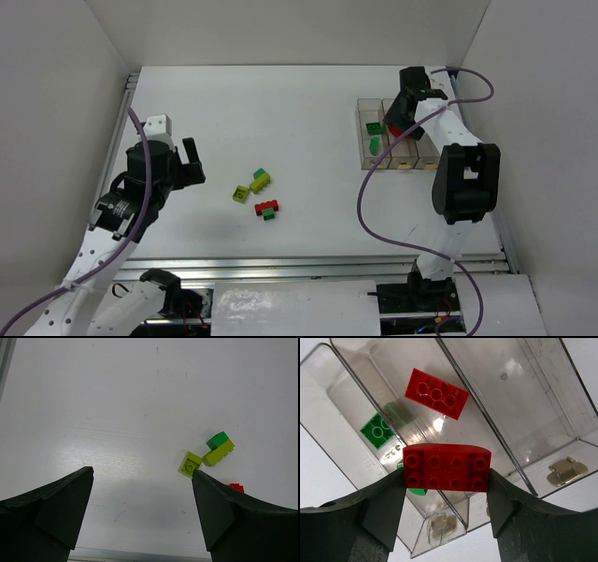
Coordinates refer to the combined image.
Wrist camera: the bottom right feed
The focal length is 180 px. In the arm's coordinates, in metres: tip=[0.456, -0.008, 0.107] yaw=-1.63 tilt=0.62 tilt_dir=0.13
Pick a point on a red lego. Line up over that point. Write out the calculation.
Red lego: pixel (446, 467)
Going straight down, the gripper lands at: (446, 472)
Gap right in the picture ~ 0.003 m
Gap up in the picture ~ 0.010 m
Picture right, in the arm's axes = (cos(yaw), sin(yaw)) = (cos(-1.63), sin(-1.63)) = (-0.059, -0.998)
Picture up, in the arm's axes = (-sin(yaw), cos(yaw)) = (0.998, -0.059)
Move = gap right * picture right + gap up * picture up = 0.003 * (-0.059, -0.998) + 0.010 * (0.998, -0.059) = (0.010, -0.004) m
New position = tip + move = (0.456, -0.008) + (0.010, -0.004) = (0.466, -0.012) m
Distance to move = sqrt(0.010**2 + (-0.004)**2) = 0.011 m
Already lined up (within 0.02 m)? 0.011 < 0.02, so yes
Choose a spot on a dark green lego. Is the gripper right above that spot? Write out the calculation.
Dark green lego: pixel (377, 430)
Going straight down, the gripper lands at: (446, 472)
Gap right in the picture ~ -0.095 m
Gap up in the picture ~ 0.020 m
Picture right, in the arm's axes = (cos(yaw), sin(yaw)) = (cos(-1.63), sin(-1.63)) = (-0.059, -0.998)
Picture up, in the arm's axes = (-sin(yaw), cos(yaw)) = (0.998, -0.059)
Move = gap right * picture right + gap up * picture up = -0.095 * (-0.059, -0.998) + 0.020 * (0.998, -0.059) = (0.026, 0.094) m
New position = tip + move = (0.456, -0.008) + (0.026, 0.094) = (0.482, 0.086) m
Distance to move = sqrt(0.026**2 + 0.094**2) = 0.098 m
Lined up (within 0.02 m)? 0.098 >= 0.02, so no
